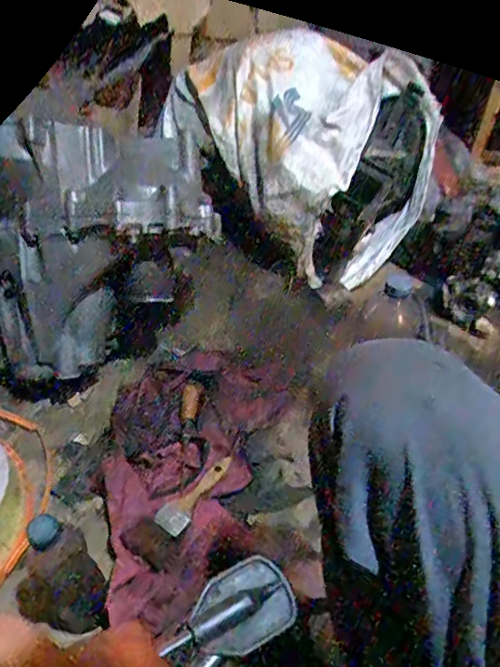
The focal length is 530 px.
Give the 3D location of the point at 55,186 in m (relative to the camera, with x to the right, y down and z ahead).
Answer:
(-0.269, -0.204, 0.734)

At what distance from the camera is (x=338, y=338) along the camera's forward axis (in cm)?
85.7

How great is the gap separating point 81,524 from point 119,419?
17.4 centimetres

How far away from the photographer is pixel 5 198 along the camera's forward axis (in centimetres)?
75.1

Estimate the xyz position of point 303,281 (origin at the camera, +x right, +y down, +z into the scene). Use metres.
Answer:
(0.104, -0.101, 1.037)

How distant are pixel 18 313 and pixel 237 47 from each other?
25.89 inches

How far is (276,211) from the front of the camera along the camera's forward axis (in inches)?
40.42

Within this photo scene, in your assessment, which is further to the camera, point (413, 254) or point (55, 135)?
point (413, 254)

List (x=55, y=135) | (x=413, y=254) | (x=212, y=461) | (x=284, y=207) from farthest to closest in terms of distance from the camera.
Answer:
1. (x=413, y=254)
2. (x=284, y=207)
3. (x=212, y=461)
4. (x=55, y=135)

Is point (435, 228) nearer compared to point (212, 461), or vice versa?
point (212, 461)

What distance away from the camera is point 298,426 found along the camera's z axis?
85.6 centimetres

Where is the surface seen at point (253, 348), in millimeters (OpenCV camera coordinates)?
(6, 27, 929)

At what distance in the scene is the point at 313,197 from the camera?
3.197 ft

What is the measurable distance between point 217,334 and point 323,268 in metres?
0.300

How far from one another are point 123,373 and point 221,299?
20.6cm

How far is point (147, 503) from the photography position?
773 mm

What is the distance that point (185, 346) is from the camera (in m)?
0.879

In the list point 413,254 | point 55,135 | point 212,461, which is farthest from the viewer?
point 413,254

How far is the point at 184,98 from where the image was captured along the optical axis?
1115 millimetres

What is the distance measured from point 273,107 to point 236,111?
0.076 metres

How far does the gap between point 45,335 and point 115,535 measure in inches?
13.08

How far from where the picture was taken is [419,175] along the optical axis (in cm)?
106.0

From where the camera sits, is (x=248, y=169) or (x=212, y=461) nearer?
(x=212, y=461)
